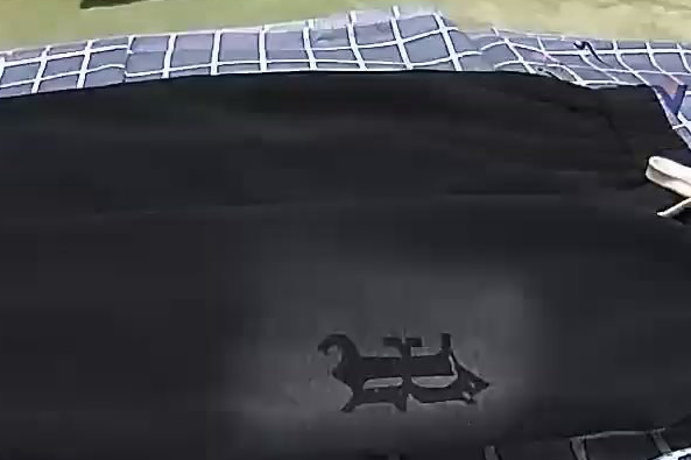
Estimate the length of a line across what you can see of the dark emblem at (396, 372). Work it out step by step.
Real span ≈ 6.4 cm
Edges: (331, 373), (475, 371)
Span in pixels = sqrt((475 - 331)^2 + (373 - 371)^2) = 144 px
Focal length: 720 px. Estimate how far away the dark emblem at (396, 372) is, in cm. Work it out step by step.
Depth = focal length * real span / span in pixels = 720 * 6.4 / 144 = 32.0 cm
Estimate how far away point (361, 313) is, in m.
0.341
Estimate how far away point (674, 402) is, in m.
0.299
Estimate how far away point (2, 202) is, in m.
0.420
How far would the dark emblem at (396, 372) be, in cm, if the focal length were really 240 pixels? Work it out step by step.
Depth = focal length * real span / span in pixels = 240 * 6.4 / 144 = 10.7 cm
